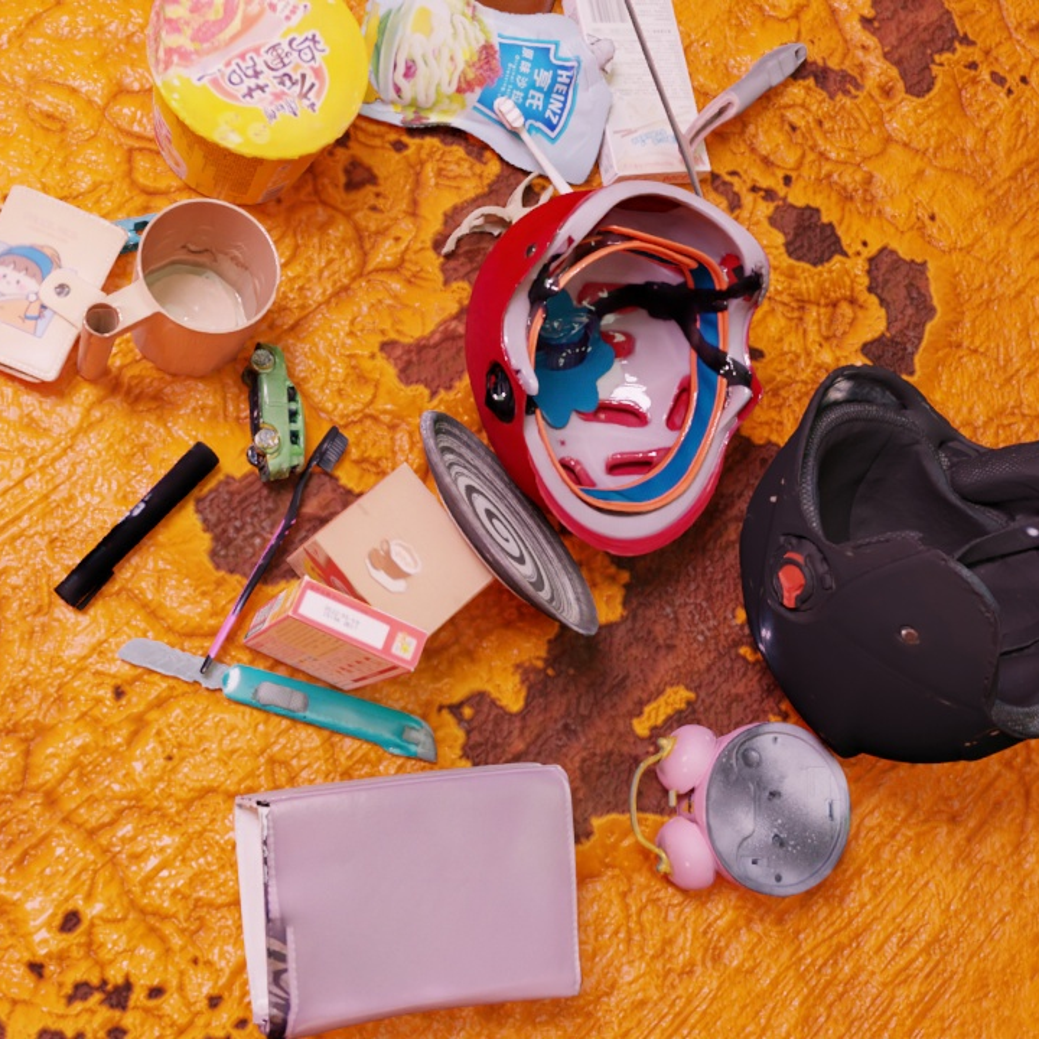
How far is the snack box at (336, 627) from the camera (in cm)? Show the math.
Opposite edges: (265, 605), (411, 671)
Physical size across the view ≈ 9.6 cm
Apparent size = √((411 − 265)² + (671 − 605)²) = 160 px
Focal length ≈ 1320 px
Depth = focal length × physical size / apparent size = 1320 × 9.6 / 160 = 79.2 cm
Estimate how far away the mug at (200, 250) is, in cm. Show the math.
Opposite edges: (224, 202), (94, 379)
Physical size across the view ≈ 13.6 cm
Apparent size = √((224 − 94)² + (379 − 202)²) = 220 px
Depth = focal length × physical size / apparent size = 1320 × 13.6 / 220 = 81.6 cm
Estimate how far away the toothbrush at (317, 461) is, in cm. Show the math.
Opposite edges: (344, 434), (200, 667)
Physical size across the view ≈ 17.7 cm
Apparent size = √((344 − 200)² + (667 − 434)²) = 274 px
Depth = focal length × physical size / apparent size = 1320 × 17.7 / 274 = 85.3 cm
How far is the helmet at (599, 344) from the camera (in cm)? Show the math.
Opposite edges: (620, 180), (620, 555)
Physical size across the view ≈ 25.4 cm
Apparent size = 555 − 180 = 375 px
Depth = focal length × physical size / apparent size = 1320 × 25.4 / 375 = 89.4 cm
